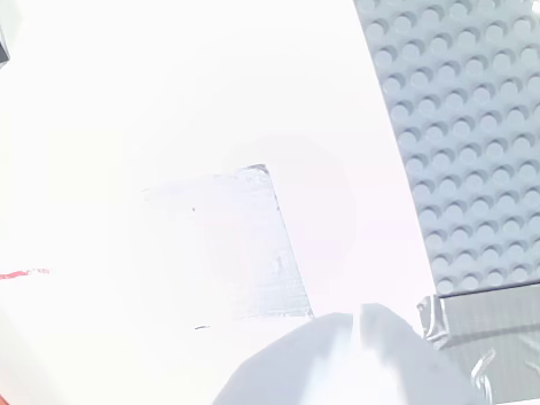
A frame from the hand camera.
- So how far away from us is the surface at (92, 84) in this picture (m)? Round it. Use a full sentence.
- The distance between the lens and the surface at (92, 84) is 0.21 m.
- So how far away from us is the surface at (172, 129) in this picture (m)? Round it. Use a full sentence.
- The distance between the lens and the surface at (172, 129) is 0.21 m.
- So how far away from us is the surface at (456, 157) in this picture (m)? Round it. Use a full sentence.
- The distance between the lens and the surface at (456, 157) is 0.17 m.
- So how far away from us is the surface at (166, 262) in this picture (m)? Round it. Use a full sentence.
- The distance between the lens and the surface at (166, 262) is 0.23 m.
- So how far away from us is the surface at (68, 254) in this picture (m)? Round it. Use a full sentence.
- The distance between the lens and the surface at (68, 254) is 0.25 m.
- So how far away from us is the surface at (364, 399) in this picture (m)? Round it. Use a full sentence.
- The distance between the lens and the surface at (364, 399) is 0.22 m.
